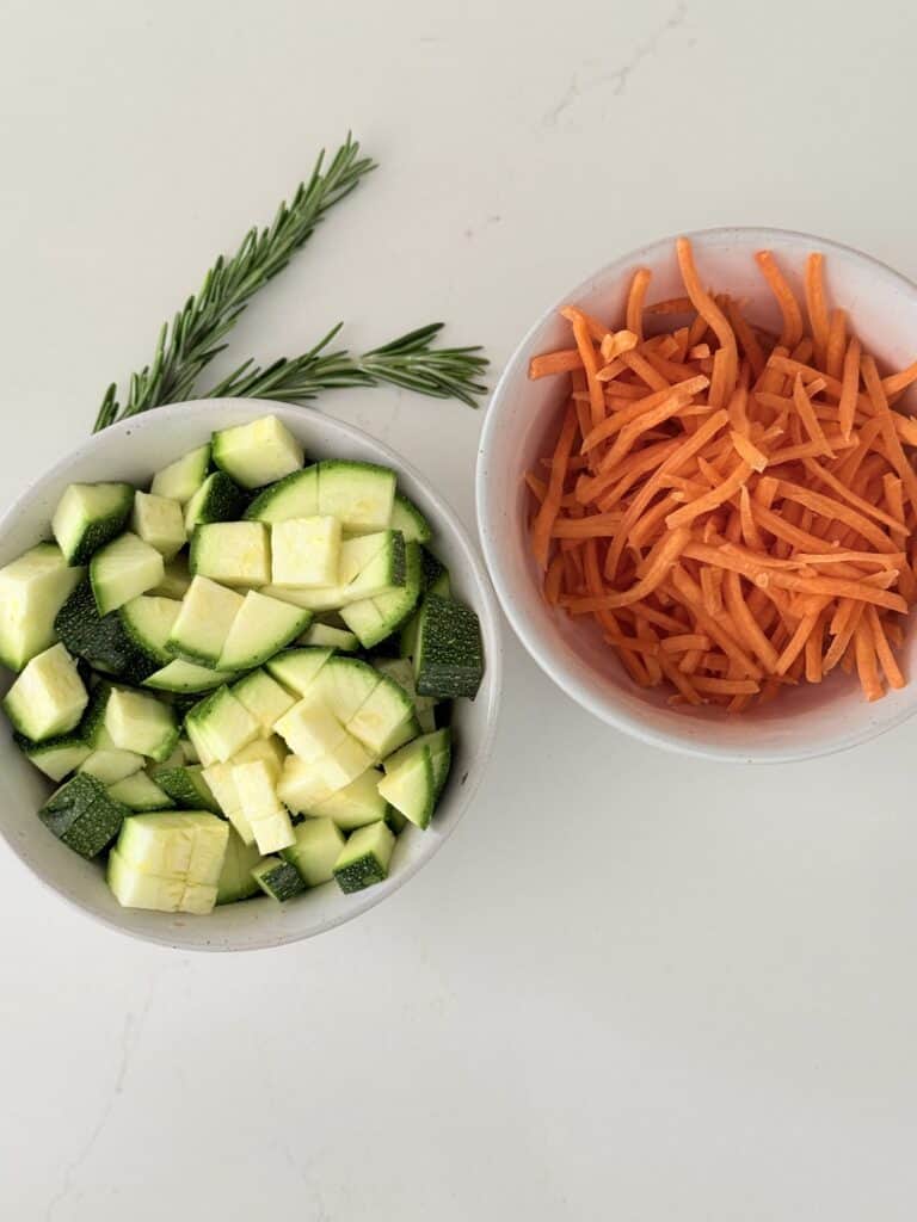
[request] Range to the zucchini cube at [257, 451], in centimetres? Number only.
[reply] 60.7
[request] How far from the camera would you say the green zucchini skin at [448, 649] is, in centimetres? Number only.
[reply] 60.3
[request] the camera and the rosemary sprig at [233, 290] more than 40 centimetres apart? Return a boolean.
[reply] true
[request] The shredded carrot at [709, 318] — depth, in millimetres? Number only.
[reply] 583
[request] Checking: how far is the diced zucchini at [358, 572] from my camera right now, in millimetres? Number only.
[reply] 604
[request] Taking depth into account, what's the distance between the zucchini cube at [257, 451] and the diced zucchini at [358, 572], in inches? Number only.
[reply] 2.0
